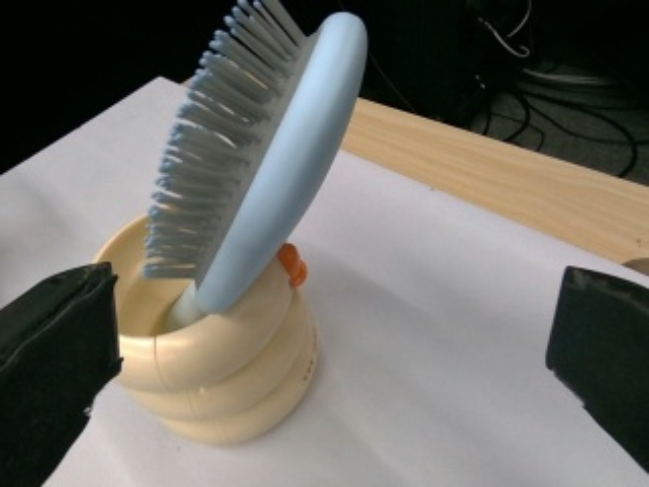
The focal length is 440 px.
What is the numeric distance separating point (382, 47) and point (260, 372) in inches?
53.17

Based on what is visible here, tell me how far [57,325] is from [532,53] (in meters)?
1.756

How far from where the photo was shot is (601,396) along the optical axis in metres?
0.080

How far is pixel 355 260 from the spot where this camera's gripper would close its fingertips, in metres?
0.189

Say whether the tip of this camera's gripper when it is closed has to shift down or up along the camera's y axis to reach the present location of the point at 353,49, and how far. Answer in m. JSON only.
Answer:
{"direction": "up", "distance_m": 0.055}

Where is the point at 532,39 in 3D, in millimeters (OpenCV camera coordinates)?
(657, -648, 1452)

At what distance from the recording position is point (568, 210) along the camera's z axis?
32.8cm

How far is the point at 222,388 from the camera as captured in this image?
0.186 meters

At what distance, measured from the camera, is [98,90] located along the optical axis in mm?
845

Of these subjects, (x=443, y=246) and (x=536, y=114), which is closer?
(x=443, y=246)

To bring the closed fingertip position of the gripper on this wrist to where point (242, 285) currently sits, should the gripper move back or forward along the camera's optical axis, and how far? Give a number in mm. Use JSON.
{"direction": "forward", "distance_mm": 27}

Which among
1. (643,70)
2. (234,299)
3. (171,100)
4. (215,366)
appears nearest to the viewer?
(234,299)

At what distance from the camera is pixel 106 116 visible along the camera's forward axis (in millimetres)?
513

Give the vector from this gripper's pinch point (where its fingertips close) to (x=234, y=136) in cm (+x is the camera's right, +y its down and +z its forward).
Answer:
(-2.5, -3.7, 1.2)

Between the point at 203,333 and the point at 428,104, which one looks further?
the point at 428,104

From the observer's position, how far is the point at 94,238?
0.365 m

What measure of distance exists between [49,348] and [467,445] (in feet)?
0.673

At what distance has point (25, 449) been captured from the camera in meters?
0.057

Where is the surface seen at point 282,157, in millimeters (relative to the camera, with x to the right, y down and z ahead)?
(-11, -22, 111)

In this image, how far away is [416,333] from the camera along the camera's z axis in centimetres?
25.9

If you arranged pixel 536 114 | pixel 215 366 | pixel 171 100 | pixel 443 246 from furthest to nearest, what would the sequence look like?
pixel 536 114, pixel 171 100, pixel 443 246, pixel 215 366

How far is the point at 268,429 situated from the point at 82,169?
360 mm

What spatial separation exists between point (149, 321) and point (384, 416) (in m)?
0.130

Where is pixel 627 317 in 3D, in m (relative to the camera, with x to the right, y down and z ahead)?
(0.048, 0.012, 0.075)

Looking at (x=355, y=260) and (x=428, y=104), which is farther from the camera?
(x=428, y=104)

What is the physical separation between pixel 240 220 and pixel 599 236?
0.279m

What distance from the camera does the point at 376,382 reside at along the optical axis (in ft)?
0.798
